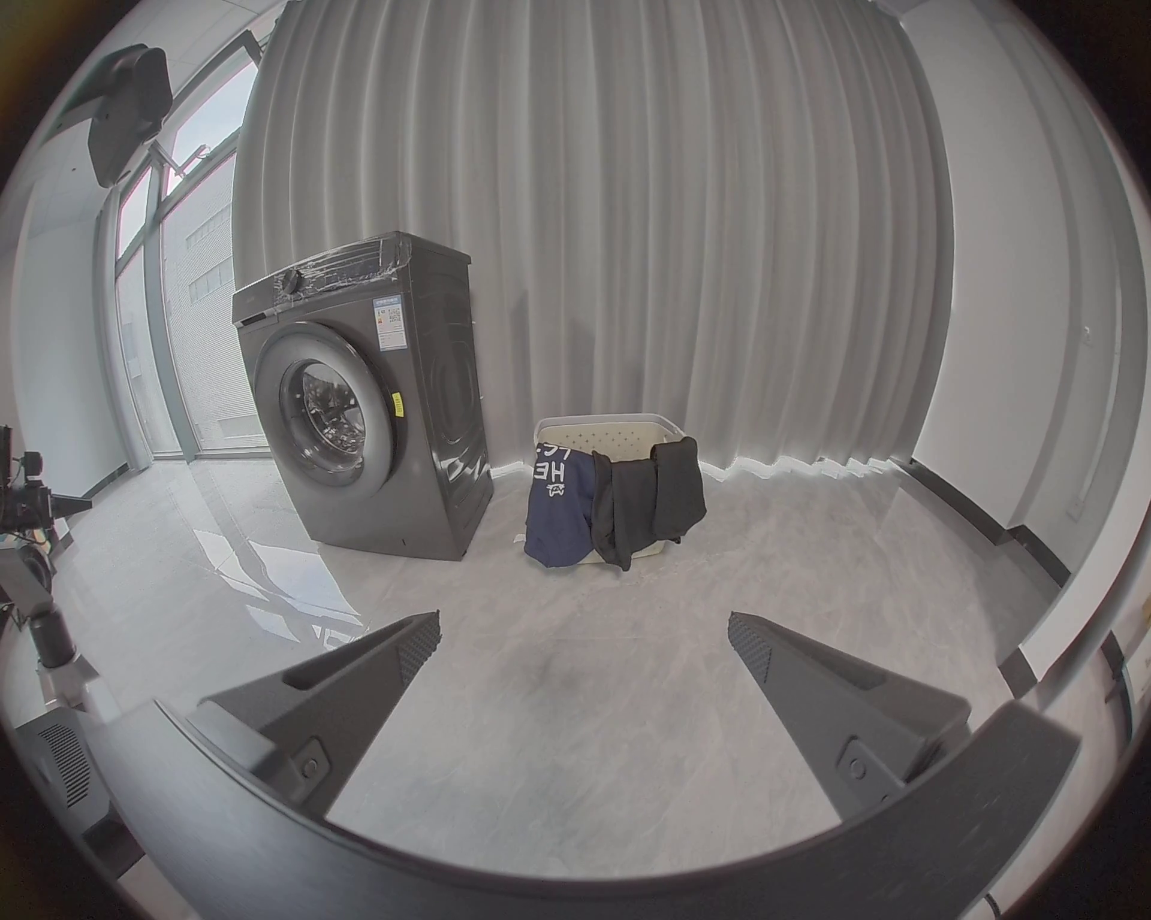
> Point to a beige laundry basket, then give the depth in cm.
(610, 433), 93.8 centimetres
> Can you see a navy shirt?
Yes
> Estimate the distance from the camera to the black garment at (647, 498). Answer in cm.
About 71.8 centimetres
